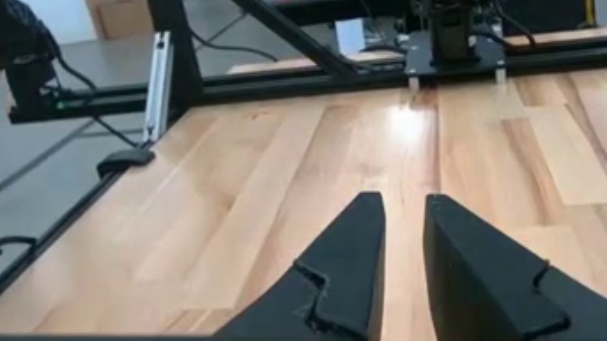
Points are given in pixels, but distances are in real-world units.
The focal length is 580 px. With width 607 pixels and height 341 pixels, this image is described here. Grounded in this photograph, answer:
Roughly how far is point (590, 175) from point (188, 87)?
0.52 metres

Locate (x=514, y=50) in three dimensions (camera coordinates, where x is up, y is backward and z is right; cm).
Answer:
(15.6, -71.5, 27.4)

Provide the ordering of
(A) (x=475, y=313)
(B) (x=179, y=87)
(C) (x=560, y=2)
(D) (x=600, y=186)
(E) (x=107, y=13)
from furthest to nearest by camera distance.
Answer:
(E) (x=107, y=13)
(C) (x=560, y=2)
(B) (x=179, y=87)
(D) (x=600, y=186)
(A) (x=475, y=313)

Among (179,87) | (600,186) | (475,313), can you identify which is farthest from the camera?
(179,87)

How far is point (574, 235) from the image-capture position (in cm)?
39.0

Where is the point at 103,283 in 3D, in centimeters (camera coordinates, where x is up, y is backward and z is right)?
(-8.3, -45.1, -14.7)

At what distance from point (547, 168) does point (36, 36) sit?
663 millimetres

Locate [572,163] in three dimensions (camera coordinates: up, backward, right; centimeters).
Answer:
(0.6, -47.5, 23.0)

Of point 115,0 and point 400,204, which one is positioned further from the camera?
point 115,0

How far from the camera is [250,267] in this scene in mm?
433

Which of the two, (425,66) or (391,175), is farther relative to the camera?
(425,66)

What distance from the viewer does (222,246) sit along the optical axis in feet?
1.54

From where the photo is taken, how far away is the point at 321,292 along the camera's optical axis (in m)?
0.07

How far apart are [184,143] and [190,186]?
0.394 ft

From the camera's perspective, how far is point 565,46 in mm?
707

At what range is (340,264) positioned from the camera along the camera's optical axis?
0.249 feet

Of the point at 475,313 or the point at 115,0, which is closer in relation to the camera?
the point at 475,313

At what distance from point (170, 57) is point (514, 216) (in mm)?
501

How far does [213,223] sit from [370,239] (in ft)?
1.41

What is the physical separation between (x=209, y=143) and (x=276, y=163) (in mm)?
118

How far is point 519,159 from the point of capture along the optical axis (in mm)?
499

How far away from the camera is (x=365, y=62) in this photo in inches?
30.49

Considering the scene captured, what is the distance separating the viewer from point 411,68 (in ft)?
2.33
